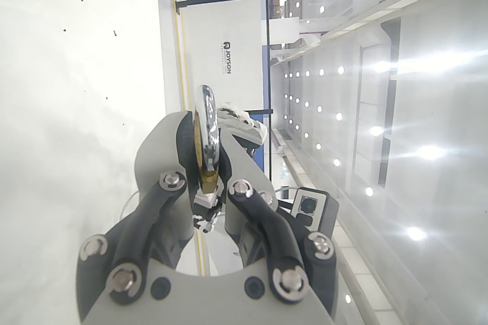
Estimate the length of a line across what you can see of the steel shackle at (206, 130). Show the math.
Actual span: about 5.6 cm
Endpoints: (205, 84), (208, 193)
Span in pixels = sqrt((208 - 205)^2 + (193 - 84)^2) = 109 px
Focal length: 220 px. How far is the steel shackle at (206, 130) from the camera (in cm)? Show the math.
Distance from the camera = focal length * actual span / span in pixels = 220 * 5.6 / 109 = 11.3 cm
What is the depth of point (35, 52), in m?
0.189
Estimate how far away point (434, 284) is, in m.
3.418
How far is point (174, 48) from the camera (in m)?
2.817
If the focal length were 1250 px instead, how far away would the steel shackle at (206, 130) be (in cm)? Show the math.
Distance from the camera = focal length * actual span / span in pixels = 1250 * 5.6 / 109 = 64.2 cm
